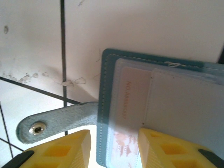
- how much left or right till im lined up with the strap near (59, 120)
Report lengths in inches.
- 1.6in to the left
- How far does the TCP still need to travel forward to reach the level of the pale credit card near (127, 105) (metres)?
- 0.009m
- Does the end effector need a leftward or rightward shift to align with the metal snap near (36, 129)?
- left
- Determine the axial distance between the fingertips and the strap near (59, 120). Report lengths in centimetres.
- 0.9cm
